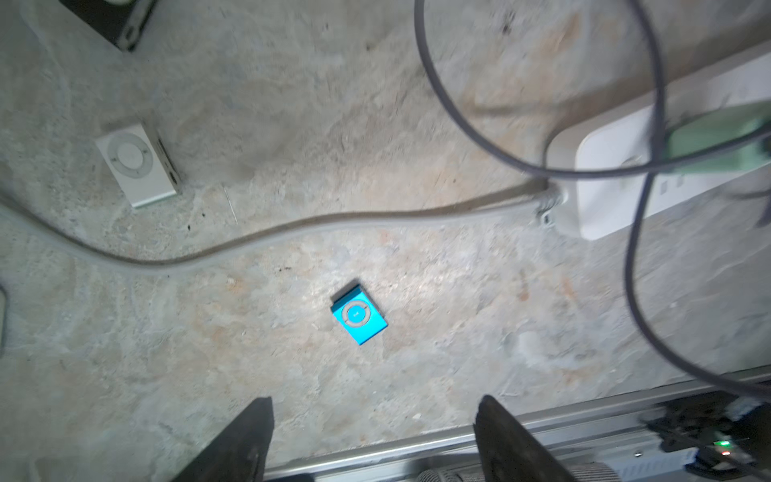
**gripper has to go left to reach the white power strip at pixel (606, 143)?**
no

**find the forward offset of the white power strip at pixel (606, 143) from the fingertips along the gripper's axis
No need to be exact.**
120 mm

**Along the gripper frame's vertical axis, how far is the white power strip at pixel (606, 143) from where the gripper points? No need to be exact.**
69 mm up

